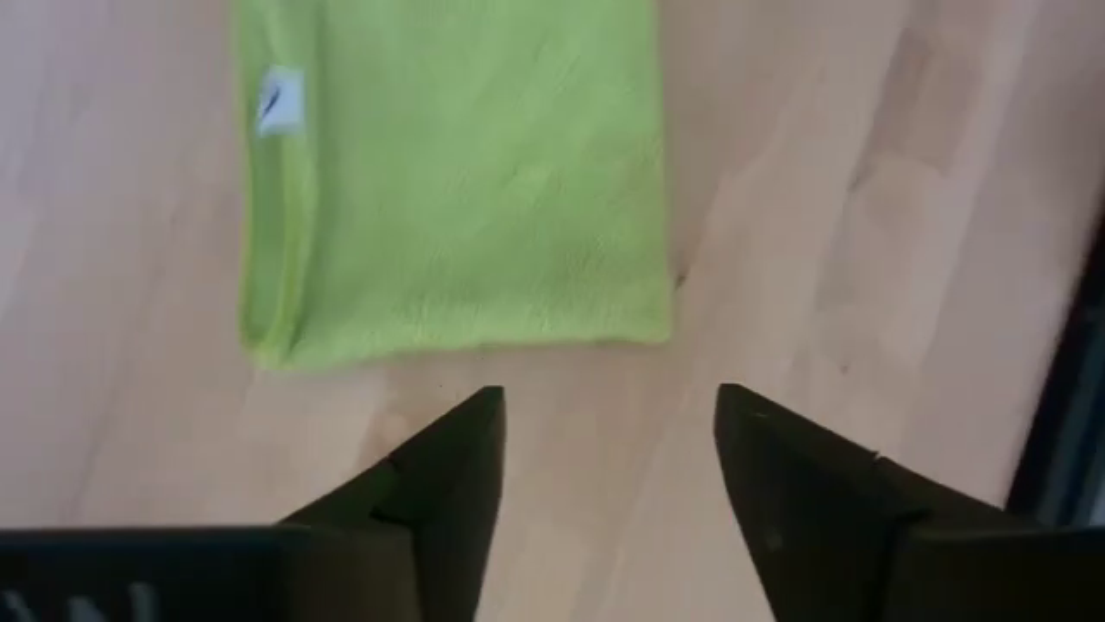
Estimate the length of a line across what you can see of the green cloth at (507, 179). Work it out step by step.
Real size ≈ 14.9 cm
Opposite edges: (247, 184), (661, 177)
Size in pixels = √((661 − 247)² + (184 − 177)²) = 414 px
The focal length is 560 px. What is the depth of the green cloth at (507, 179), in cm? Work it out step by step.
Depth = focal length × real size / size in pixels = 560 × 14.9 / 414 = 20.2 cm
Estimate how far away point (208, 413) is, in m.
0.205
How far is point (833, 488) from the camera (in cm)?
6.7
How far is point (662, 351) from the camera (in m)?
0.206
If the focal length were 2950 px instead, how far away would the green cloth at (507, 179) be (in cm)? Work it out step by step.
Depth = focal length × real size / size in pixels = 2950 × 14.9 / 414 = 106.2 cm
